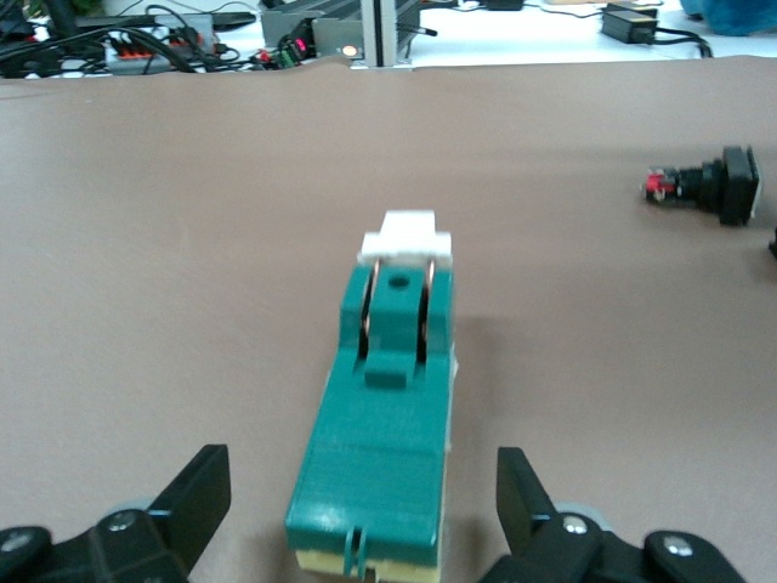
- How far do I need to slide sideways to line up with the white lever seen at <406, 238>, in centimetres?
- The lateral offset of the white lever seen at <406, 238> from the gripper fingertips is 1.6 centimetres to the right.
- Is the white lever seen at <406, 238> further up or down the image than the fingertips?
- In the image, the white lever seen at <406, 238> appears further up.
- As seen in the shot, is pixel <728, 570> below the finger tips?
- Yes.
